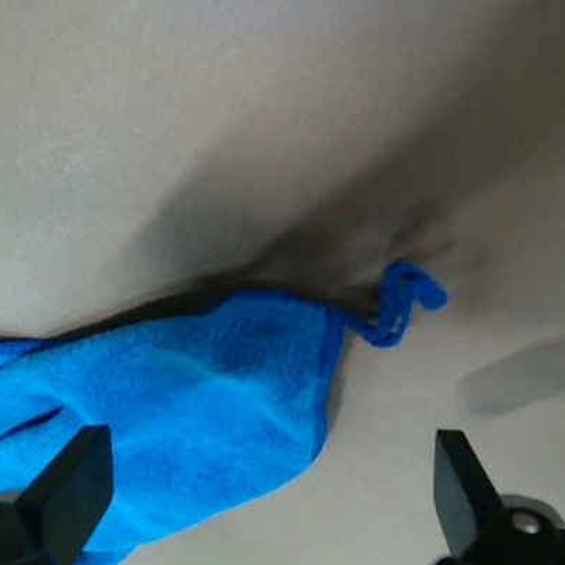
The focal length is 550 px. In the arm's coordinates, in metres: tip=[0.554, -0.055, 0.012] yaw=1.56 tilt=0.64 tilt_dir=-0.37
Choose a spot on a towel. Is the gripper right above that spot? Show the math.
Towel: at (212, 398)
Spot straight below the gripper: (284, 421)
Gap right in the picture ≈ -0.025 m
Gap up in the picture ≈ -0.003 m
Picture right, in the arm's axes = (cos(yaw), sin(yaw)) = (cos(1.56), sin(1.56)) = (0.011, 1.000)
Picture up, in the arm's axes = (-sin(yaw), cos(yaw)) = (-1.000, 0.011)
Move = gap right × picture right + gap up × picture up = -0.025 × (0.011, 1.000) + (-0.003) × (-1.000, 0.011) = (0.003, -0.025) m
Goal = tip + move = (0.554, -0.055) + (0.003, -0.025) = (0.557, -0.080) m
Length of the move = √(0.003² + (-0.025)²) = 0.025 m
Lined up (within 0.02 m)? 0.025 ≥ 0.02, so no
